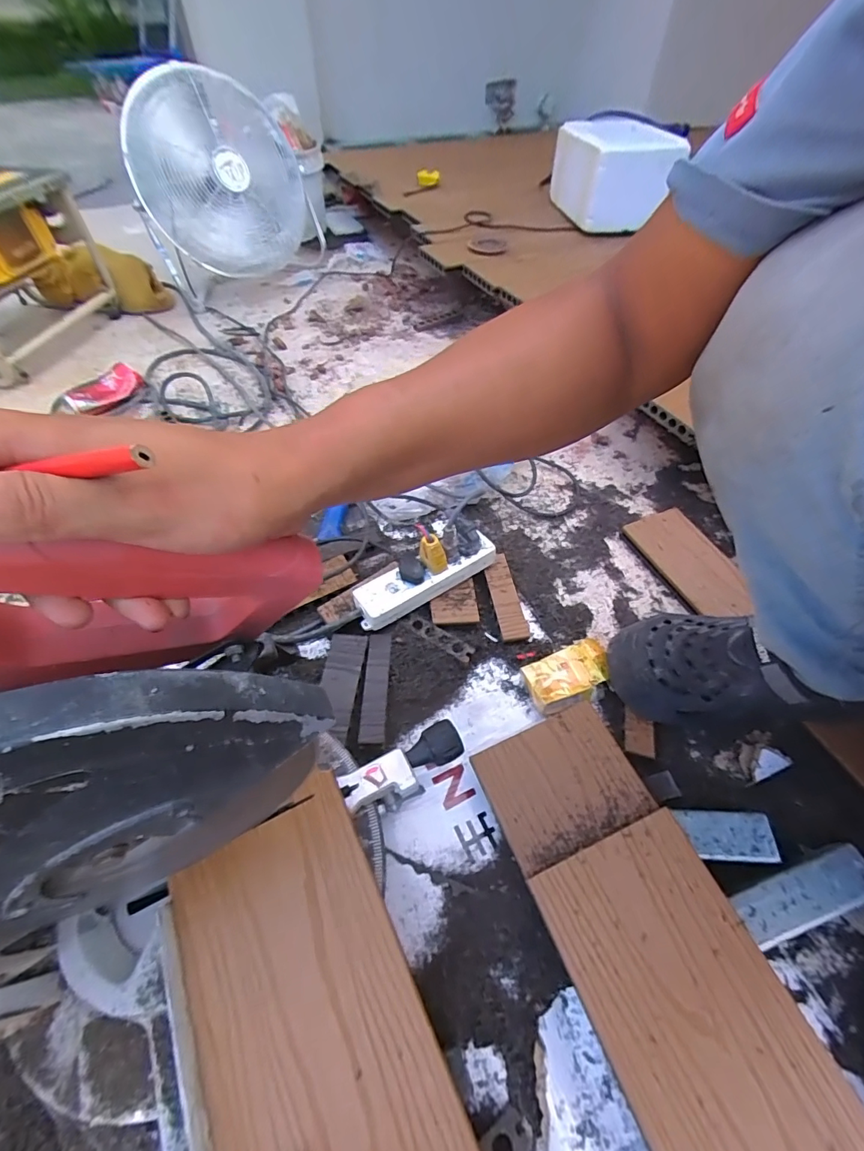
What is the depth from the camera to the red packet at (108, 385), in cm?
88.0
